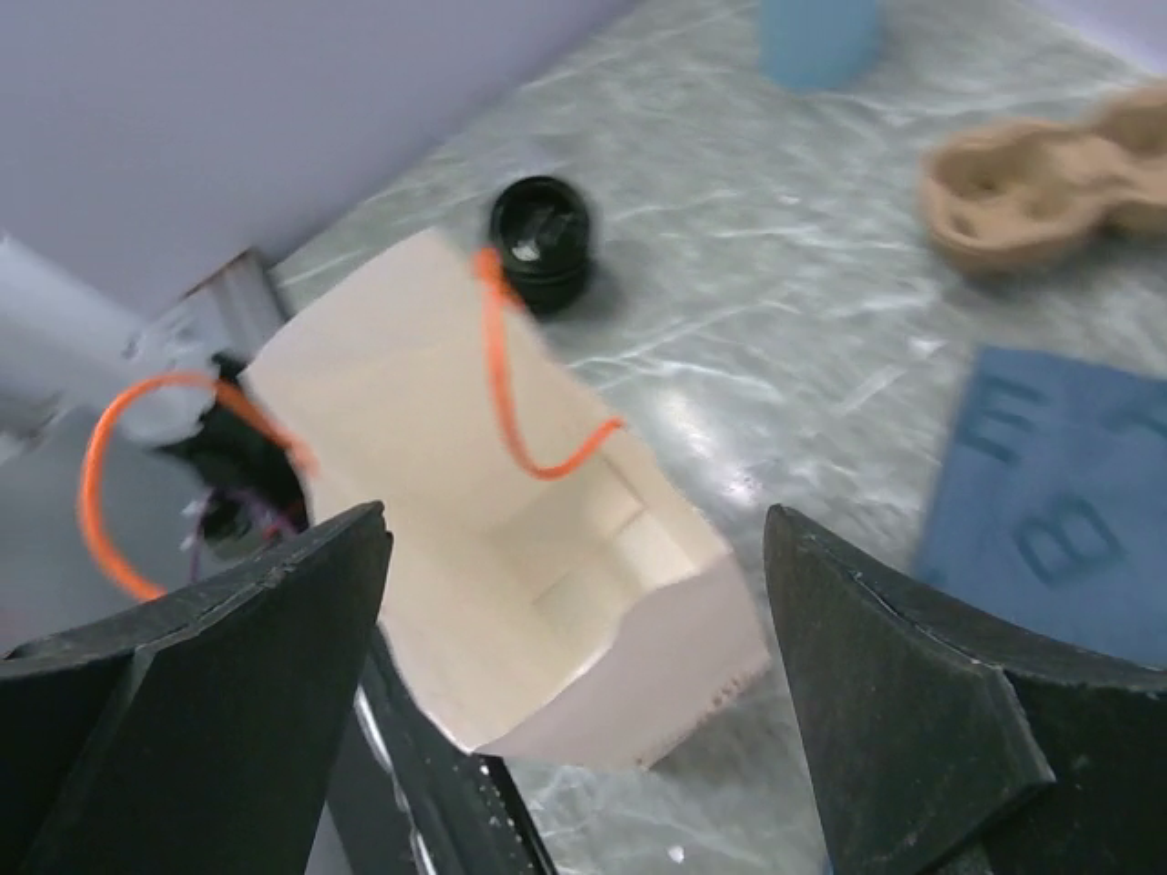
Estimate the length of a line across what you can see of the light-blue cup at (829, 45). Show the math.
True size ≈ 10.6 cm
Opposite edges: (759, 45), (879, 45)
Size in the image = 879 − 759 = 120 px
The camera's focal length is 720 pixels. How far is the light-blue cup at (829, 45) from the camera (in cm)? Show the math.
Distance from the camera = focal length × true size / size in the image = 720 × 10.6 / 120 = 63.6 cm
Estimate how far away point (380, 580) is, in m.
0.146
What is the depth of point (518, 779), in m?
0.485
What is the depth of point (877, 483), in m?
0.494
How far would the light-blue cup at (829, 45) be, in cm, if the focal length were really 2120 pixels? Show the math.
Distance from the camera = focal length × true size / size in the image = 2120 × 10.6 / 120 = 187.3 cm
